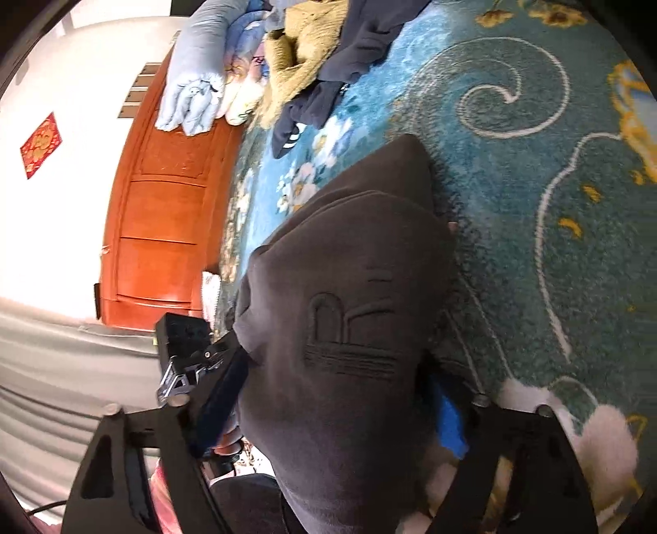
**Question:** What is the depth value of the spot at x=407, y=387?
**Answer:** Approx. 9.2 cm.

**Question:** What is the depth value of the spot at x=414, y=453?
**Answer:** Approx. 8.8 cm.

**Question:** What is the depth value of the spot at x=440, y=130?
**Answer:** Approx. 12.6 cm.

**Question:** What is the depth value of the spot at x=197, y=247?
**Answer:** Approx. 99.1 cm.

